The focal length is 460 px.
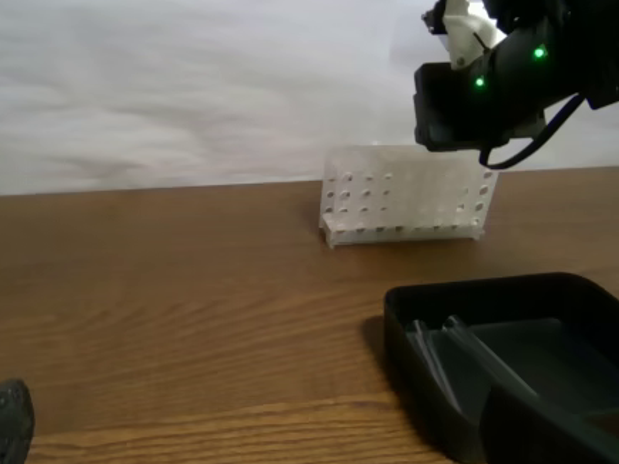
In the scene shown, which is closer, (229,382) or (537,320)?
(229,382)

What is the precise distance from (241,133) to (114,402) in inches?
15.65

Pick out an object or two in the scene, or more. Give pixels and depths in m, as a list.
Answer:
- tray (548,366): 0.369 m

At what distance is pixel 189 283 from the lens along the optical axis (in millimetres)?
425

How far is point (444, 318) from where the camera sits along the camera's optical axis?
15.28 inches

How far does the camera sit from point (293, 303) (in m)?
0.412

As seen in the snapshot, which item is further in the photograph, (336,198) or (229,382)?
(336,198)

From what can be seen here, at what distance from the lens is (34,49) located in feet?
1.617

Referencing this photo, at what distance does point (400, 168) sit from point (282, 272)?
15.8cm

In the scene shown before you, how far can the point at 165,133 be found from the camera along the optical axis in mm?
580

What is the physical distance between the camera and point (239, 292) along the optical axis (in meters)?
0.418

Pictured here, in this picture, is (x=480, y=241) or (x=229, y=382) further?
(x=480, y=241)

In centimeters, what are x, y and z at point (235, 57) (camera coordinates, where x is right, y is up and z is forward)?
(-9.1, 21.2, 55.7)

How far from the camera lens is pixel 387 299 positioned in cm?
35.9

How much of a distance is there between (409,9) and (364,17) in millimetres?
57

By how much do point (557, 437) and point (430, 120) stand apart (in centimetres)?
33.1

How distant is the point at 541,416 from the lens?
83mm

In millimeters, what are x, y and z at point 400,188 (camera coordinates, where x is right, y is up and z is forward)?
(92, 44, 488)
